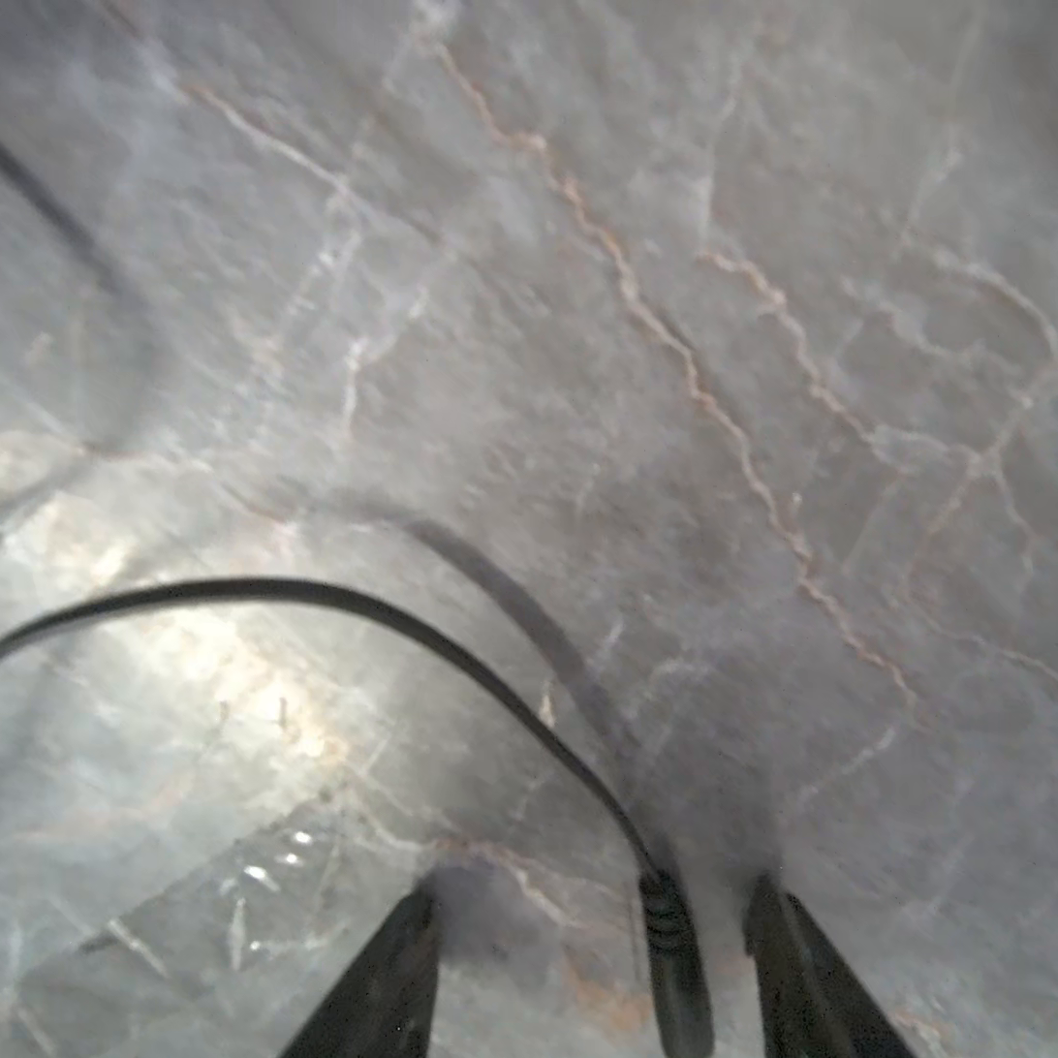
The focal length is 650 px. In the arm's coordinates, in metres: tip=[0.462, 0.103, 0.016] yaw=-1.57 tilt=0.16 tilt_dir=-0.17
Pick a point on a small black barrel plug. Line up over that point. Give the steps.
Small black barrel plug: at (678, 996)
Spot straight below the gripper: (587, 918)
Offset right in the image ≈ 0.013 m
Offset up in the image ≈ -0.007 m
Image right, in the arm's axes = (cos(yaw), sin(yaw)) = (cos(-1.57), sin(-1.57)) = (0.001, -1.000)
Image up, in the arm's axes = (-sin(yaw), cos(yaw)) = (1.000, 0.001)
Move = offset right * image right + offset up * image up = 0.013 * (0.001, -1.000) + (-0.007) * (1.000, 0.001) = (-0.007, -0.013) m
Goal = tip + move = (0.462, 0.103) + (-0.007, -0.013) = (0.455, 0.090) m
Length of the move = sqrt((-0.007)^2 + (-0.013)^2) = 0.015 m
Already lined up (within 0.02 m)? 0.015 < 0.02, so yes
